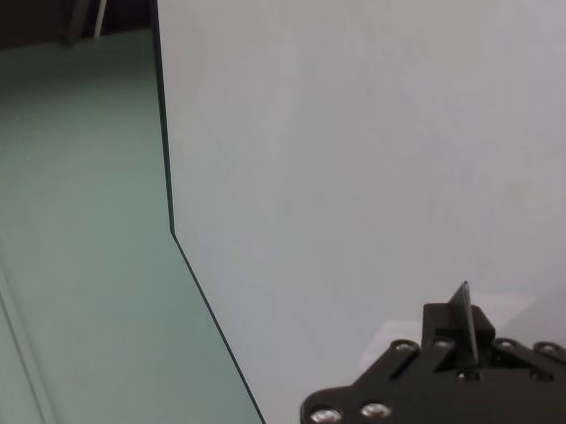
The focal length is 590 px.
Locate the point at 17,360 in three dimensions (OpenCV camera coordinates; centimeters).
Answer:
(-65.2, 36.6, 148.9)

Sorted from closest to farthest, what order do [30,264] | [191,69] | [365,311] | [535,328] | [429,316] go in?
1. [429,316]
2. [535,328]
3. [365,311]
4. [191,69]
5. [30,264]

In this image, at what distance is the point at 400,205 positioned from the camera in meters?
0.284

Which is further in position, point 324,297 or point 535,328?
point 324,297

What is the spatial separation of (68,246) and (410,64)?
1.561 m

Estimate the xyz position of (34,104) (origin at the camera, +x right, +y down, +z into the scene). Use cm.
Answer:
(-75.9, -32.9, 187.2)

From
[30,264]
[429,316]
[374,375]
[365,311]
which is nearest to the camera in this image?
[374,375]

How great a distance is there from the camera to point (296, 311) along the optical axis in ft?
1.635

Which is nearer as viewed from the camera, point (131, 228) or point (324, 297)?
point (324, 297)

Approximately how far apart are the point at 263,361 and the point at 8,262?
115.2 cm

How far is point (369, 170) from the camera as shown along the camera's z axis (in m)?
0.300

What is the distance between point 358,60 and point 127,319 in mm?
1428

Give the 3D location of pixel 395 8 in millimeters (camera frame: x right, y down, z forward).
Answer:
(45, -81, 239)

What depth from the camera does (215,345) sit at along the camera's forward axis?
1592 millimetres

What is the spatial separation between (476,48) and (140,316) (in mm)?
1499

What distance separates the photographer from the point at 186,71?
558 millimetres

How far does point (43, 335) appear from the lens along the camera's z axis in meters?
1.530

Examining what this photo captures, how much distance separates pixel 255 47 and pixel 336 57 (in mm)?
105

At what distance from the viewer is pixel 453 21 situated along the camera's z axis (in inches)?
8.31

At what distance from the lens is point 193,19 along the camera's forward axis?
1.591 feet

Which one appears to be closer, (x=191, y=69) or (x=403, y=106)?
(x=403, y=106)

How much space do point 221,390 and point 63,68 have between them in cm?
115.7

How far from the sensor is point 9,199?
5.560ft
